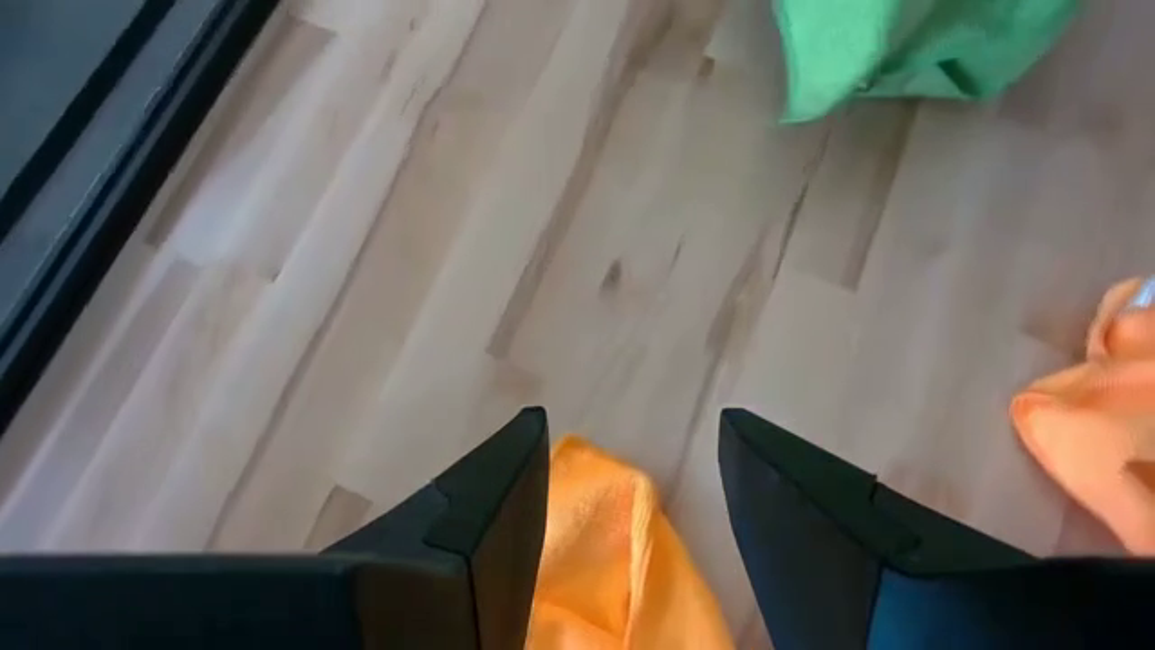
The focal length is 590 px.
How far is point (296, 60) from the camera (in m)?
0.37
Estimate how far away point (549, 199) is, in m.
0.34
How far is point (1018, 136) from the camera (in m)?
0.34
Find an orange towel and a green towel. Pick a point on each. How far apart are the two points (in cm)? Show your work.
Orange towel: pixel (623, 596), depth ≈ 28.0 cm
Green towel: pixel (872, 47), depth ≈ 28.9 cm
Gap across the image ≈ 29.6 cm
Depth gap = 28.9 − 28.0 = 0.9 cm
Straight-line distance = √(gap across the image² + depth gap²) = √(29.6² + 0.9²) = 29.6 cm
